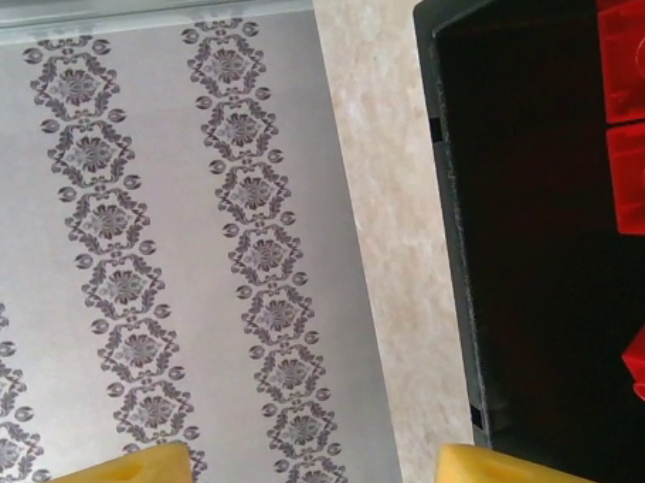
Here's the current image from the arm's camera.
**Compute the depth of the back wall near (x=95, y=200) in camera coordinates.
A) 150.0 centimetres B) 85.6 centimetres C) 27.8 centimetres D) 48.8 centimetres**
D

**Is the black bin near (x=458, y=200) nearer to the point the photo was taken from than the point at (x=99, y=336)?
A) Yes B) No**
A

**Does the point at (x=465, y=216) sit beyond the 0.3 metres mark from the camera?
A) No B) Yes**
A

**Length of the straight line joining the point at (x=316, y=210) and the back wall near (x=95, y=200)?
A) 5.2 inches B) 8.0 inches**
B

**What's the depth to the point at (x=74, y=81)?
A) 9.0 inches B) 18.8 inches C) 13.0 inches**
B

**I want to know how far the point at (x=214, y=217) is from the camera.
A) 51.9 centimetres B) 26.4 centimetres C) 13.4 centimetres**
A

